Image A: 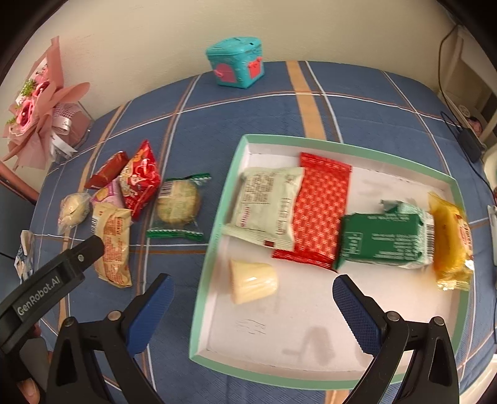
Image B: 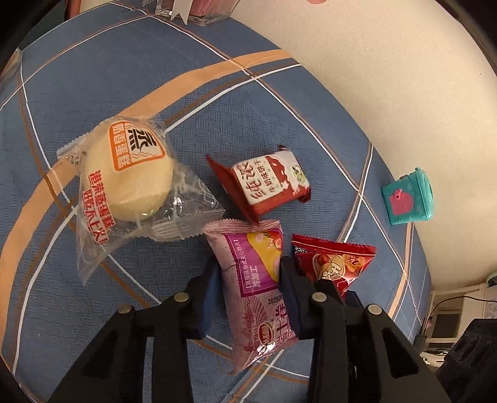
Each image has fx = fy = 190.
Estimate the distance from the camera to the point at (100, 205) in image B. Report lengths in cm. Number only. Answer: 6.2
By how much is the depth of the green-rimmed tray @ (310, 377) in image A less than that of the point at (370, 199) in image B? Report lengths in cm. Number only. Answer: 10.9
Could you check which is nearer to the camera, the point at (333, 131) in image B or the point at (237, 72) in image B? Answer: point at (237, 72) in image B
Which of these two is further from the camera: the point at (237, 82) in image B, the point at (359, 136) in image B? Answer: point at (359, 136) in image B
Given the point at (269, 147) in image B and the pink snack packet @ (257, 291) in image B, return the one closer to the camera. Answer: pink snack packet @ (257, 291) in image B
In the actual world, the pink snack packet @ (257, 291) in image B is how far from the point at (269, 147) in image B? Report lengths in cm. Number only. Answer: 12.5
